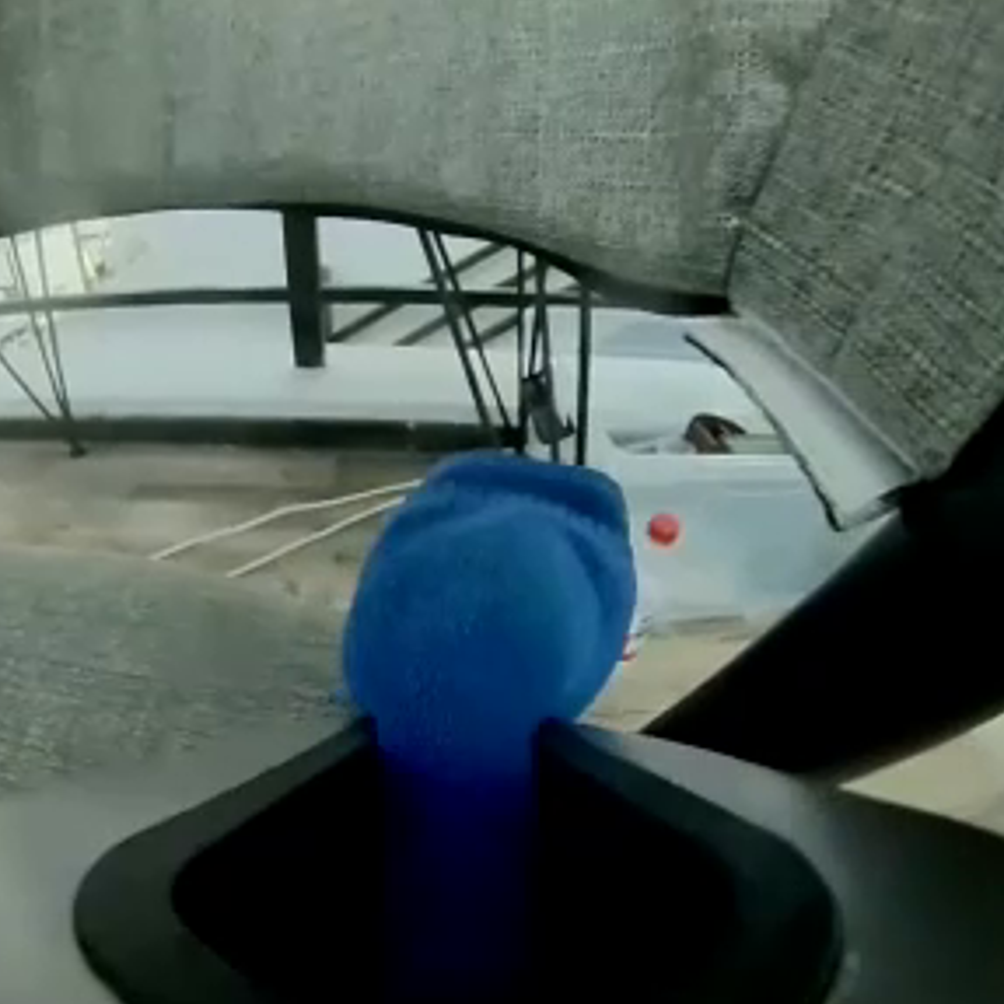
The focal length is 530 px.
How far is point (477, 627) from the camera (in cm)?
10.4
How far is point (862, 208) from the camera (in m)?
0.06
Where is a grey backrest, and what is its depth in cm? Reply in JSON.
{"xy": [848, 47], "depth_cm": 5.6}
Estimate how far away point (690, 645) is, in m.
0.62
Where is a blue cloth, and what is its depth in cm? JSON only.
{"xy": [491, 617], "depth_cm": 10.6}
